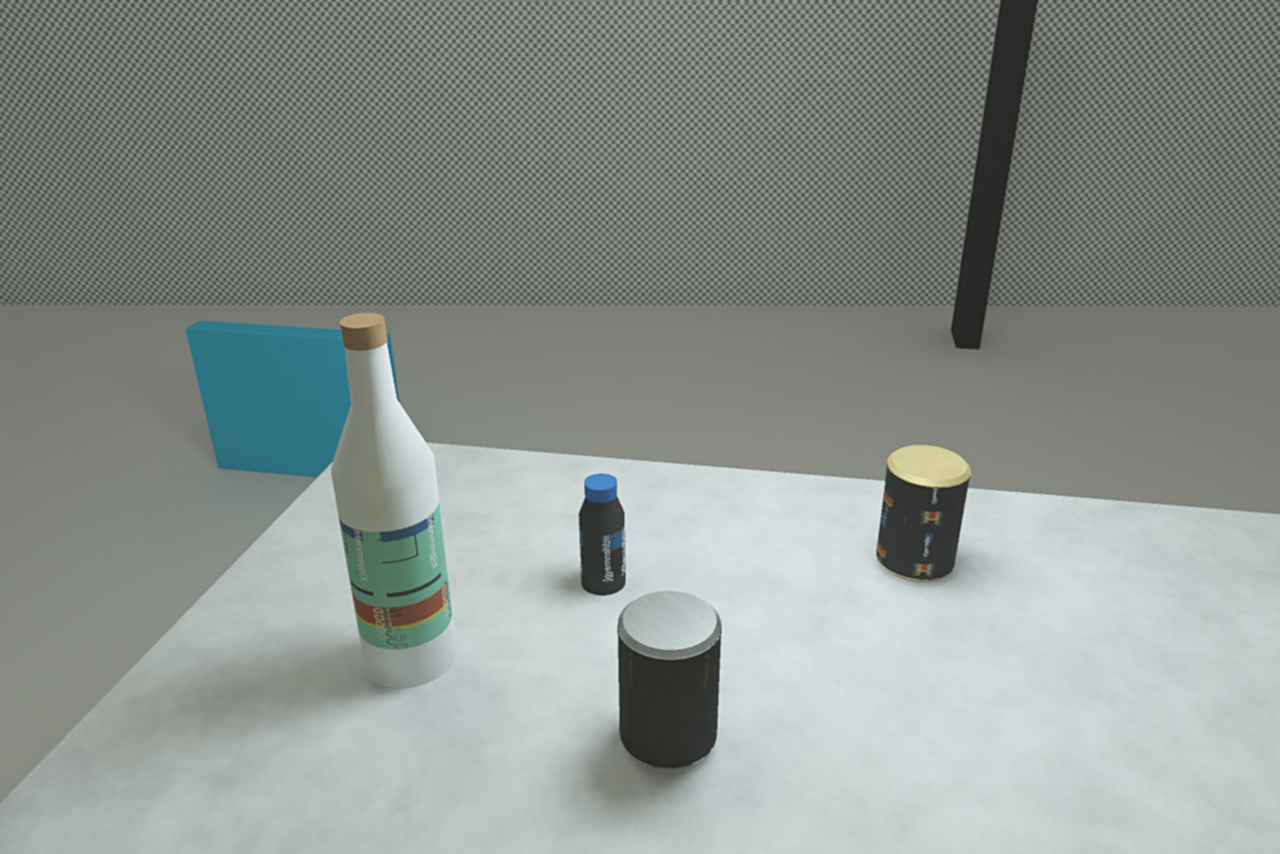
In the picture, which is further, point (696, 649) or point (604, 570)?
point (604, 570)

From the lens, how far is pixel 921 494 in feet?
2.786

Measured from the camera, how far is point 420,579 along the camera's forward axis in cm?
73.2

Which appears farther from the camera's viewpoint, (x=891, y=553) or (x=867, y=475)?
(x=867, y=475)

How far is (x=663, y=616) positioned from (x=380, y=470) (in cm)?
22.8

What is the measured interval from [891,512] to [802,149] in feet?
8.643

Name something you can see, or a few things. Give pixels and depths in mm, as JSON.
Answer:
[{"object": "bottle", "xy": [602, 536], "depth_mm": 847}]

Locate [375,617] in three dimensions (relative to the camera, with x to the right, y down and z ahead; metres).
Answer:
(-0.205, 0.148, 0.739)

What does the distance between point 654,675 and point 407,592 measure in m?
0.209

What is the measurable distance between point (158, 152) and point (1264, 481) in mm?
3545

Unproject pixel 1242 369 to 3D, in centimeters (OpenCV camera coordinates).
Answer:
(188.8, -18.0, 298.4)

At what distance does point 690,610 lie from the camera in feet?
2.232

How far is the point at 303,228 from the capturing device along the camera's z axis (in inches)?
135.40

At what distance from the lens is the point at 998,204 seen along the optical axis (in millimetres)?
2922

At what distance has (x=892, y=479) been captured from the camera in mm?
868

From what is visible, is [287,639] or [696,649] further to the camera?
[287,639]

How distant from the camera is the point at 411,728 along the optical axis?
72.9 cm

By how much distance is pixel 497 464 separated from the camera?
43.33 inches
